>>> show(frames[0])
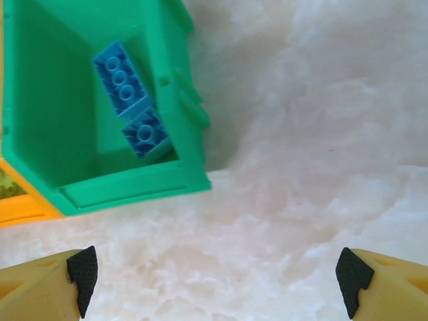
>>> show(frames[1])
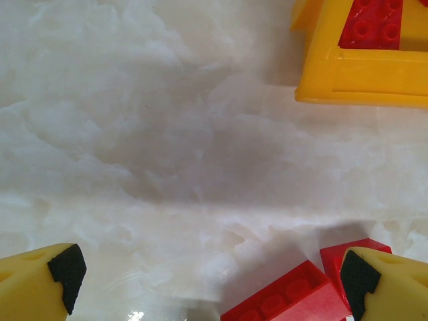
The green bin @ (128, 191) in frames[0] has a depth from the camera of 7.3in.
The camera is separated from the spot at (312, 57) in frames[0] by 7.7in.
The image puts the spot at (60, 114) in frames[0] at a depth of 7.9in.
